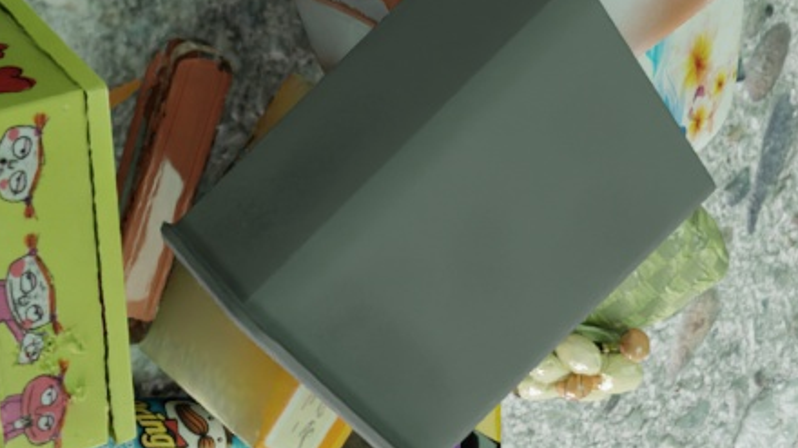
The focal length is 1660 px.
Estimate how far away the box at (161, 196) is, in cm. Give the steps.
Edges: (215, 50), (130, 338)
True span ≈ 17.3 cm
Span in the image = √((215 - 130)² + (338 - 50)²) = 300 px
Depth = focal length · true span / span in the image = 1660 · 17.3 / 300 = 95.7 cm
